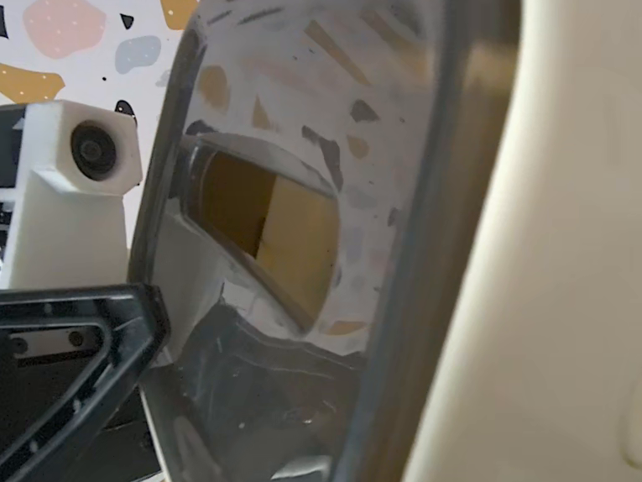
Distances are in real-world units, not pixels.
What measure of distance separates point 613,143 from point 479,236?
1.7 cm

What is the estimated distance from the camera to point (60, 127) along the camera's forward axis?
0.792ft

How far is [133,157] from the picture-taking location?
0.262 meters

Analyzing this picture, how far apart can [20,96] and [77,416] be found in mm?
521

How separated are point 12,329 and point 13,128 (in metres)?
0.099

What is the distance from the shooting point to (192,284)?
6.03 inches

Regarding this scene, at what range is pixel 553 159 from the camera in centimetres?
5.3

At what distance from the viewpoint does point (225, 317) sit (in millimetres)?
133

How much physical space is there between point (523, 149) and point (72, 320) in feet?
0.472

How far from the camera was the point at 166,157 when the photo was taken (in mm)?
174

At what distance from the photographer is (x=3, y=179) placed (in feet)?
0.844

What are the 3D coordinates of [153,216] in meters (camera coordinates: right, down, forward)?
(-0.043, -0.006, 0.178)

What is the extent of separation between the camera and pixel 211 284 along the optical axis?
0.473 feet

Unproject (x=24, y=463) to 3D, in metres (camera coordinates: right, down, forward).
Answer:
(-0.073, 0.055, 0.171)

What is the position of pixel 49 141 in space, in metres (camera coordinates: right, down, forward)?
(-0.091, -0.032, 0.242)

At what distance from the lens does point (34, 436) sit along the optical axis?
0.168 metres
